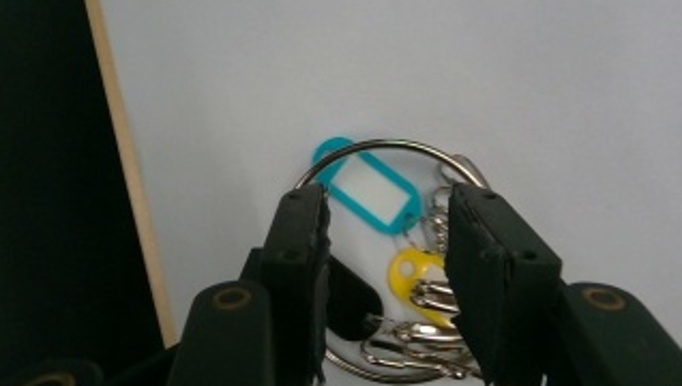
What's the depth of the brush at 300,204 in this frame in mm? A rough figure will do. Not in frame
Locate the table with one point. 539,67
